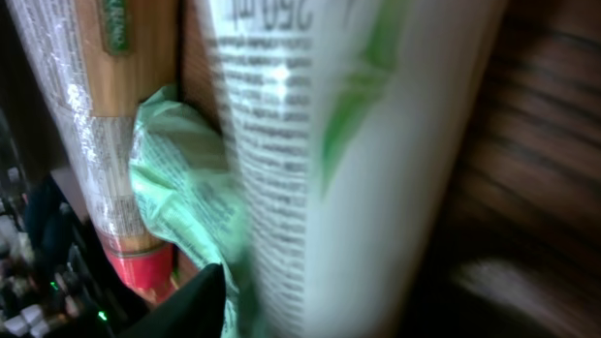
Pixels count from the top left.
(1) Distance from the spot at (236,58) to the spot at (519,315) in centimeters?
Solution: approximately 8.5 centimeters
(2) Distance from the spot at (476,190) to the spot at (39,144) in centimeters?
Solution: approximately 46.8 centimeters
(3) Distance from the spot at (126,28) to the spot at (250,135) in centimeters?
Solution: approximately 8.8 centimeters
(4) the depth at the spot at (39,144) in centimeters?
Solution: approximately 37.5 centimeters
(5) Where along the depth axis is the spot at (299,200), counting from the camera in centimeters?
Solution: approximately 6.0 centimeters
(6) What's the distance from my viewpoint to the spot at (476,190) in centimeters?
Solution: approximately 7.1 centimeters
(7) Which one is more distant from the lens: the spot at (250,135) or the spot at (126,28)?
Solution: the spot at (126,28)
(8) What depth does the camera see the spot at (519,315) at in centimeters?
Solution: approximately 7.3 centimeters
